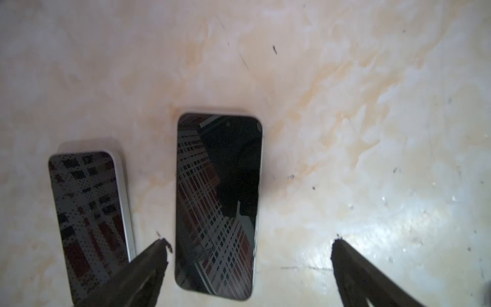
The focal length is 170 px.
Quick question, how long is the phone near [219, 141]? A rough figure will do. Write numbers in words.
fourteen centimetres
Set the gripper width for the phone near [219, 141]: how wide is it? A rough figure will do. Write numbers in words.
seven centimetres
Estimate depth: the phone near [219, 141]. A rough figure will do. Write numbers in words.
fourteen centimetres
